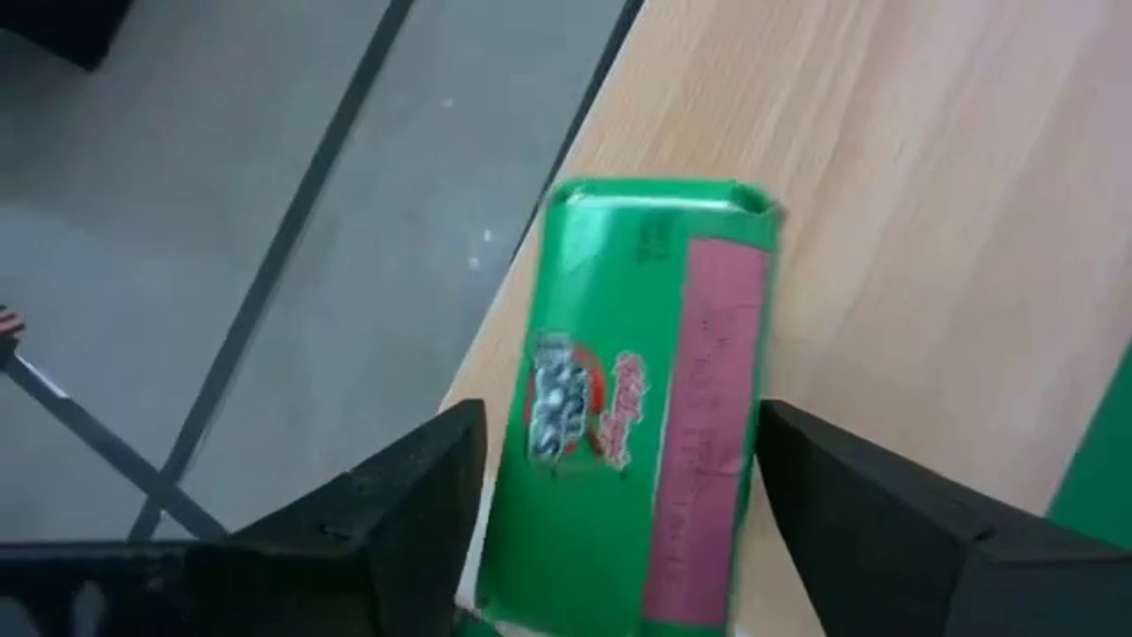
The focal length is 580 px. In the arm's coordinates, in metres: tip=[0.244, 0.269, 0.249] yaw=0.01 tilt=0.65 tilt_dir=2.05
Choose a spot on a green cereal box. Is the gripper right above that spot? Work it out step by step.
Green cereal box: pixel (648, 466)
Spot straight below the gripper: (624, 424)
Error right in the image ≈ 0.008 m
Error up in the image ≈ -0.007 m
Image right, in the arm's axes = (cos(yaw), sin(yaw)) = (cos(0.01), sin(0.01)) = (1.000, 0.010)
Image up, in the arm's axes = (-sin(yaw), cos(yaw)) = (-0.010, 1.000)
Move = error right × image right + error up × image up = 0.008 × (1.000, 0.010) + (-0.007) × (-0.010, 1.000) = (0.008, -0.007) m
Goal = tip + move = (0.244, 0.269) + (0.008, -0.007) = (0.252, 0.262) m
Length of the move = √(0.008² + (-0.007)²) = 0.011 m
Lined up (within 0.02 m)? 0.011 < 0.02, so yes
